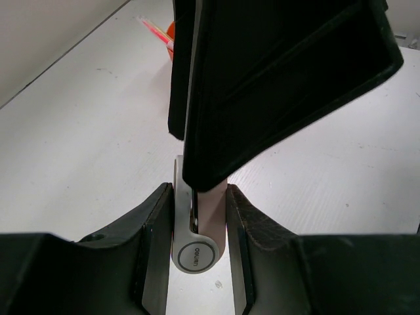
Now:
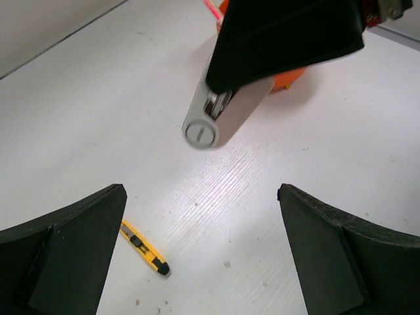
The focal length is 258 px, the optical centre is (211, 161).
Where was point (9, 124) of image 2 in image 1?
out of view
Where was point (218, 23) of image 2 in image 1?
[169, 48]
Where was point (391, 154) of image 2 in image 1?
[359, 141]
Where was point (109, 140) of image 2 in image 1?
[83, 180]
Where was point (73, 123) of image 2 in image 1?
[44, 169]
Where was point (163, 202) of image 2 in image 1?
hidden
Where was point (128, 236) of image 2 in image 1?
hidden
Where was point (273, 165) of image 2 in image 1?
[247, 174]
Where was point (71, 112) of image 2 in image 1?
[40, 159]
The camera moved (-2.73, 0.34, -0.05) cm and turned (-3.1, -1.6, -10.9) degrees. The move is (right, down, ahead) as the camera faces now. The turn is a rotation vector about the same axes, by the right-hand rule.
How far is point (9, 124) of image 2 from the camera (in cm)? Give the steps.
Match in image 1: out of view, so can't triangulate
Estimated depth ~ 42.7 cm
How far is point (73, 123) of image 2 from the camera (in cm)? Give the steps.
Match in image 1: (44, 169)
Lens distortion: small
With the camera's turn undone = (44, 169) rotated by (3.1, 1.6, 10.9) degrees = (56, 125)
Disparity in x = 56 - 73 = -17 px
Pixels from centre = 56 - 211 = -155 px
Depth = (focal length * move right - pixels from centre * move ahead) / disparity = (258 * (-2.73) - (-155) * (-0.05)) / (-17) = (-704.34 - 7.75) / (-17) = -712.09 / (-17) = 41.9 cm
